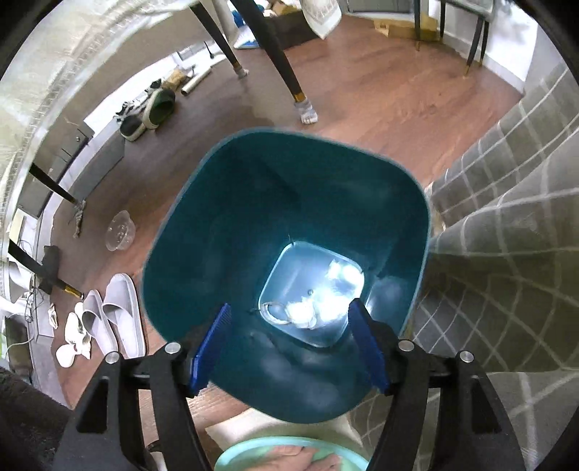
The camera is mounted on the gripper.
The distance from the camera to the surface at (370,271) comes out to 15.3 inches.
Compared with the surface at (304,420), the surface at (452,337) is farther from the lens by 2.4 inches.
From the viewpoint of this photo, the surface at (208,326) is 3.5 inches away.
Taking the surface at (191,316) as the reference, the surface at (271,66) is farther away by 22.3 inches.
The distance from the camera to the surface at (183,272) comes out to 9.2 inches.
